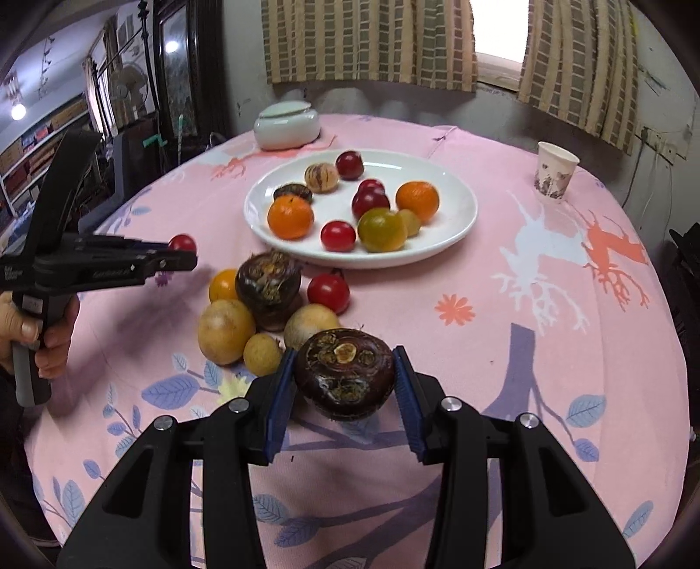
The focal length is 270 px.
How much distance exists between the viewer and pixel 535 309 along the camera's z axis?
19.4 centimetres

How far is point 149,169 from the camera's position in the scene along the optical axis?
1.384m

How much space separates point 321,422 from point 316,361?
2.85 inches

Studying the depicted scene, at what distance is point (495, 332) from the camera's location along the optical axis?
0.185 m

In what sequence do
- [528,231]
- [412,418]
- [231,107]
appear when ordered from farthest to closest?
[231,107] > [528,231] > [412,418]

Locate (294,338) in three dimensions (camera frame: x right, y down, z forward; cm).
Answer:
(-3.4, 3.4, 16.8)

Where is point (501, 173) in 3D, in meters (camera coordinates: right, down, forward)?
(0.259, -0.189, 0.370)

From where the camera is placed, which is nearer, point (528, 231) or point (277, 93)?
point (528, 231)

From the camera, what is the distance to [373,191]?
0.811 ft

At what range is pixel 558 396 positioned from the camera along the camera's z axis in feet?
0.457

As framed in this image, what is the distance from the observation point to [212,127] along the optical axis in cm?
118.4

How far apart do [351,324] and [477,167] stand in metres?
0.356

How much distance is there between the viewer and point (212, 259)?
26.0 centimetres

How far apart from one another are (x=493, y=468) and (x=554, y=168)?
1.270 ft

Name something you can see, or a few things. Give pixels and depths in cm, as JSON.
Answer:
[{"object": "red tomato", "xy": [328, 292], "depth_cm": 19.4}, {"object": "white oval plate", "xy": [455, 192], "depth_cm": 29.1}, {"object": "dark brown round fruit", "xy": [344, 379], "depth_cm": 9.9}, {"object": "paper cup", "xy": [554, 172], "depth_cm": 28.1}]

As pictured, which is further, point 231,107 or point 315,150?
point 231,107

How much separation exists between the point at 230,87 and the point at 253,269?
1.611 metres

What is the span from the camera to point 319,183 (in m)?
0.306
